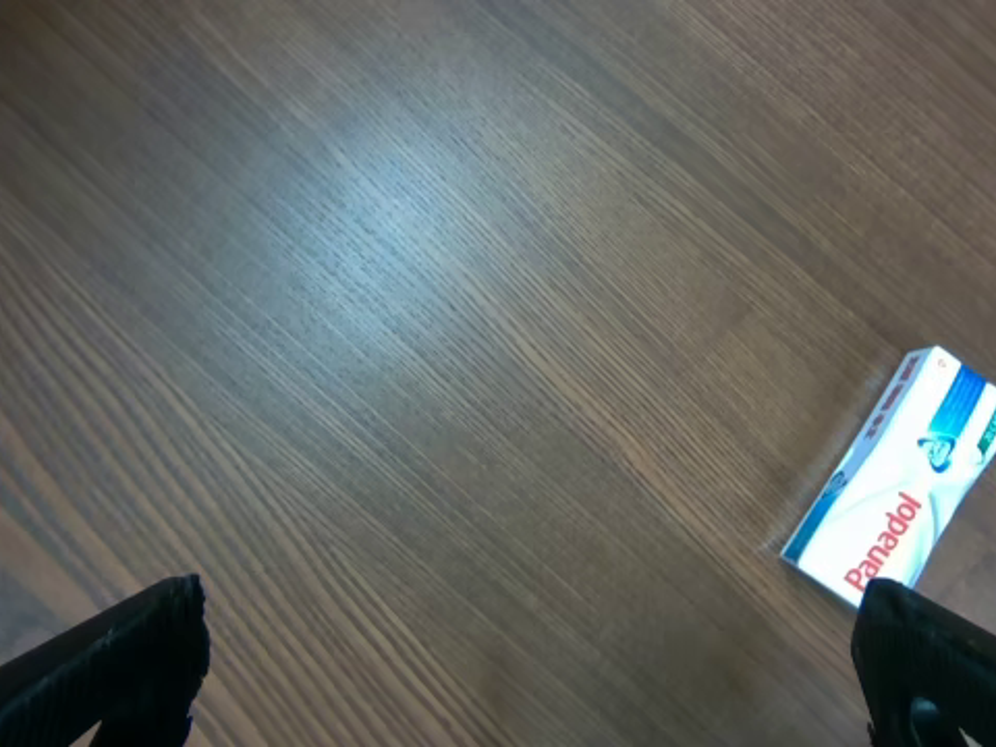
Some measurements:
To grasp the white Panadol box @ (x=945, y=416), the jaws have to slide right.
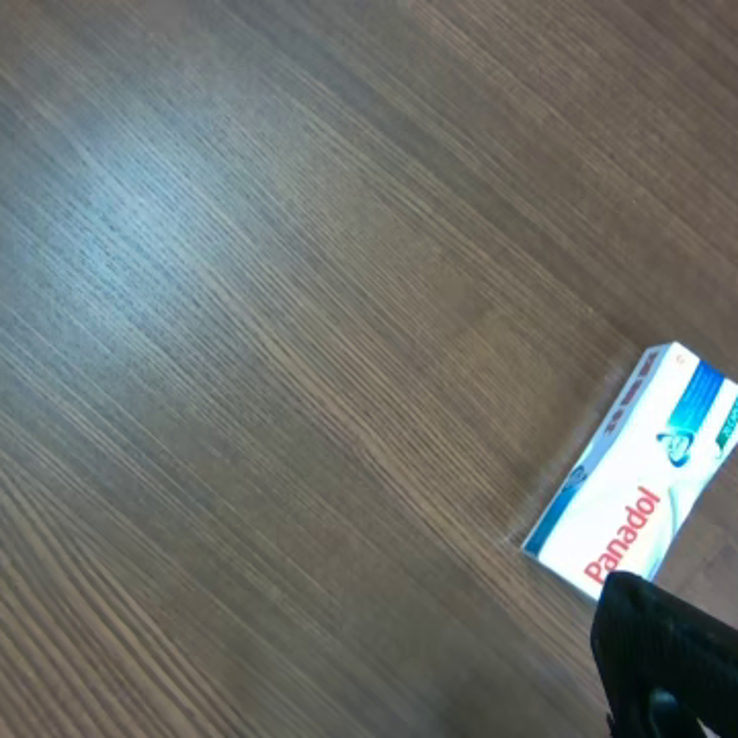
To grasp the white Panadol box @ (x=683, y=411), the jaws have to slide right.
